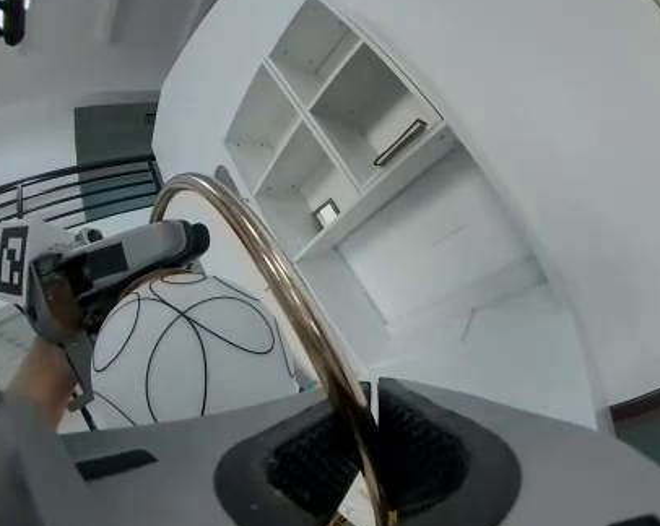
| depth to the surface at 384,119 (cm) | 77 |
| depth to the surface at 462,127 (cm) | 43 |
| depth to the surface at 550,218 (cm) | 53 |
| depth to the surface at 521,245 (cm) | 61 |
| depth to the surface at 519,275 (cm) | 64 |
